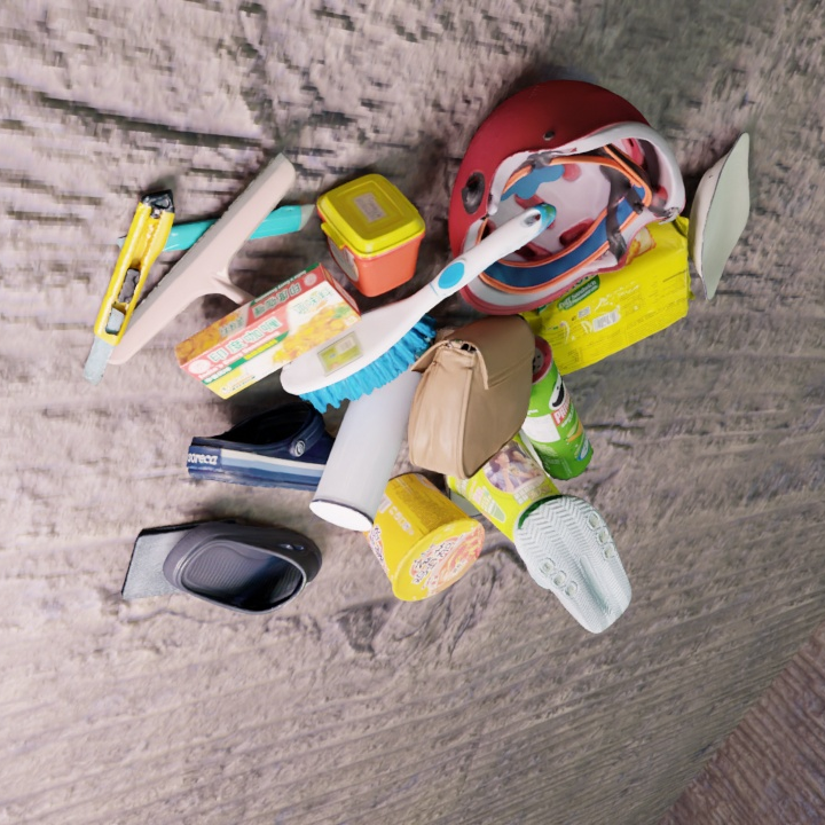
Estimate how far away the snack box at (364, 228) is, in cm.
97.2
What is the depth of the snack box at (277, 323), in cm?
95.6
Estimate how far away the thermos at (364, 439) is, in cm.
108.4
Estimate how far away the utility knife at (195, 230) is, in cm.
91.8
